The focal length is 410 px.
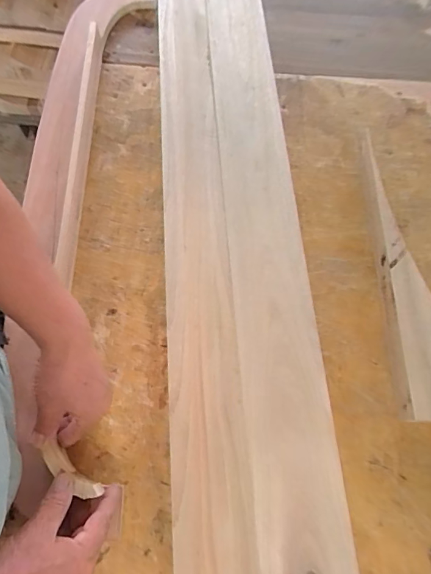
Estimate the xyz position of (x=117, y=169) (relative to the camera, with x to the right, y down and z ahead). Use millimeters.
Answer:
(-153, -184, 630)

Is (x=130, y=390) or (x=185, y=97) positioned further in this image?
(x=185, y=97)

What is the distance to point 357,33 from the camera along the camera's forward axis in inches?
30.40

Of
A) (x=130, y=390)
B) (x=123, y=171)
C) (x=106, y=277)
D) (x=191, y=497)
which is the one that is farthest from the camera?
(x=123, y=171)

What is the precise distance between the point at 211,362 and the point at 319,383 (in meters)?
0.12

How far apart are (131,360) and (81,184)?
0.27 metres

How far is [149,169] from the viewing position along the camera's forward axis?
62.8 cm

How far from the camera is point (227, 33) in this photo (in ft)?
2.21

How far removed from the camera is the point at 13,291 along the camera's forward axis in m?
0.33

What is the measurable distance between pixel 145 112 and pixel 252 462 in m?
0.56

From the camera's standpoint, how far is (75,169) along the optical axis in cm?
57.3

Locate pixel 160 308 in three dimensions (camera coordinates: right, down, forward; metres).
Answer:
(-0.075, 0.029, 0.546)

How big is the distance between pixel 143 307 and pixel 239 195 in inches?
7.98

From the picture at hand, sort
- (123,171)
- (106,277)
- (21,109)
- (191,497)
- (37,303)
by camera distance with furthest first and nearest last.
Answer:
(21,109), (123,171), (106,277), (191,497), (37,303)

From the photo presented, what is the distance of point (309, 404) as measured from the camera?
1.437 feet

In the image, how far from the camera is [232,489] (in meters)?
0.43

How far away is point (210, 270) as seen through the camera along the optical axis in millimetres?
521

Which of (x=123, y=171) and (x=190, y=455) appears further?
(x=123, y=171)

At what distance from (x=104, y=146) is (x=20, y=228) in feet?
1.17

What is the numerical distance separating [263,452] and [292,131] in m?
0.50

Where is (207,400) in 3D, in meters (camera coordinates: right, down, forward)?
(-0.009, 0.129, 0.462)

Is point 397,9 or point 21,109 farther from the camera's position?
point 21,109

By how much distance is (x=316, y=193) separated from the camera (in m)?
0.63
